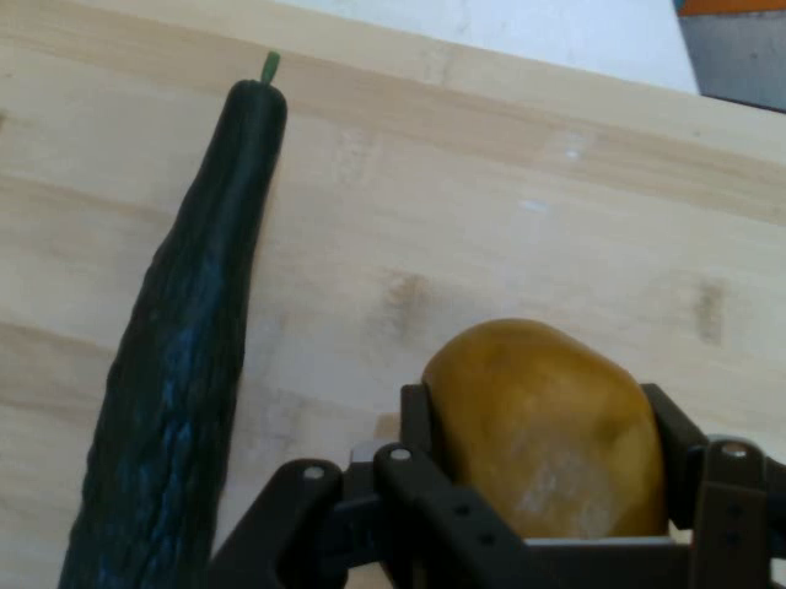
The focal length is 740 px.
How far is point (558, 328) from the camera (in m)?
0.234
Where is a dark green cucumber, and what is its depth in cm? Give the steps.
Location: (172, 367)
Endpoints: (126, 327), (244, 353)
Size in the image = √((244 - 126)² + (353 - 327)²) = 121 px
True size ≈ 3.2 cm
Distance from the camera = focal length × true size / size in the image = 740 × 3.2 / 121 = 19.6 cm
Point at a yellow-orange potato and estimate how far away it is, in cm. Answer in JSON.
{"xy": [545, 431], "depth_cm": 14.8}
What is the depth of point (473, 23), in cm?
28.1
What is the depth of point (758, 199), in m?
0.254
